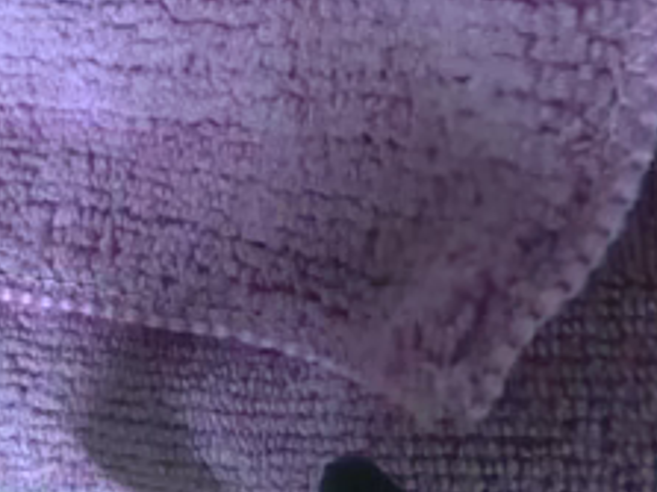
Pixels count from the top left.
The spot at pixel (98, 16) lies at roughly 11 cm from the camera.
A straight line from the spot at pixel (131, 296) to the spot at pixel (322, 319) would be 2 cm long.
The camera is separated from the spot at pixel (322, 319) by 10 cm.
